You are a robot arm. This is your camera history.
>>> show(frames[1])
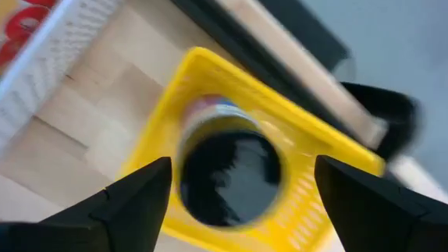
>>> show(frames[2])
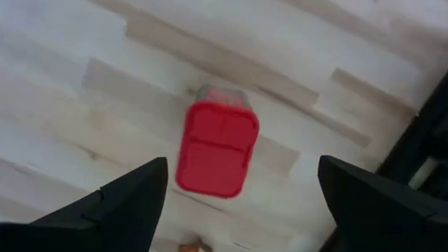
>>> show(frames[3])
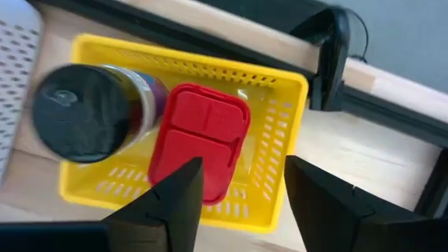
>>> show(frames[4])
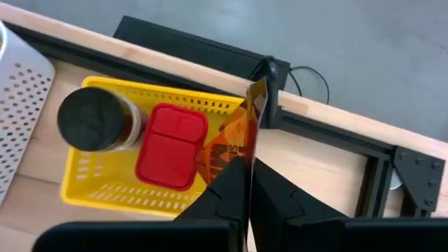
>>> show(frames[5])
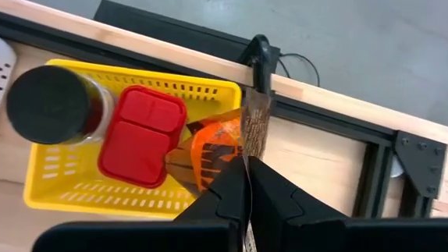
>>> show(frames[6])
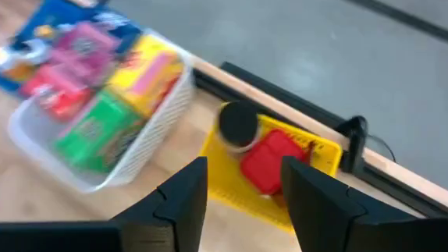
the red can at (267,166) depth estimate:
264mm
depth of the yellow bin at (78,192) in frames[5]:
214mm
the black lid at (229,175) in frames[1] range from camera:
94mm
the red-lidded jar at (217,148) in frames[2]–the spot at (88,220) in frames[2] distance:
112mm
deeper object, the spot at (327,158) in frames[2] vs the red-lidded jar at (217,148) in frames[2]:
The red-lidded jar at (217,148) in frames[2]
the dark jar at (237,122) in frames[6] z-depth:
245mm
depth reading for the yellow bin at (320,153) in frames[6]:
322mm
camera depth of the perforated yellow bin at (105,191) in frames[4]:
246mm
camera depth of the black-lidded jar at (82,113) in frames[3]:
107mm
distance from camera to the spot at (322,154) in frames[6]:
319mm
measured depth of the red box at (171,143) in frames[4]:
199mm
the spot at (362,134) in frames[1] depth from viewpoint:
228mm
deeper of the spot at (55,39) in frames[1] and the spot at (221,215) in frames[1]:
The spot at (55,39) in frames[1]
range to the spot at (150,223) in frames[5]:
36mm
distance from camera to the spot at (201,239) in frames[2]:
286mm
